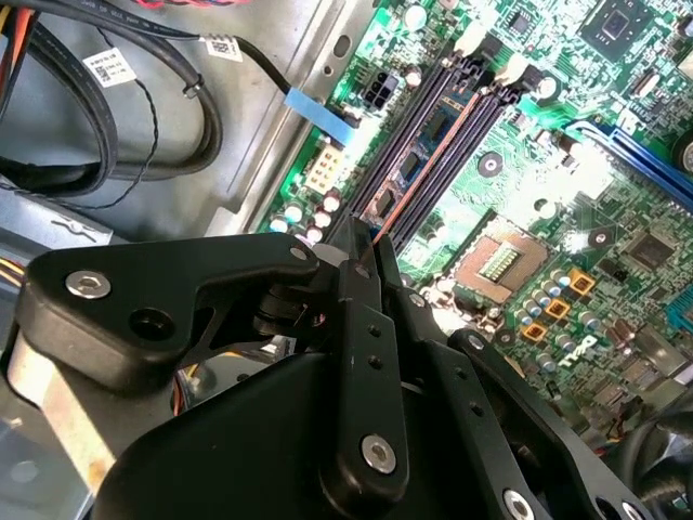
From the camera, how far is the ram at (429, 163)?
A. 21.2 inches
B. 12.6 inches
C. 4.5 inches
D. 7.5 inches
D
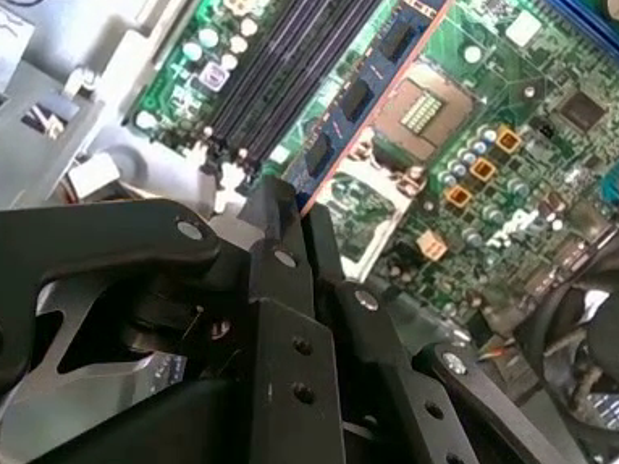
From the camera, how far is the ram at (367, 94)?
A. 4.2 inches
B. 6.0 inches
B
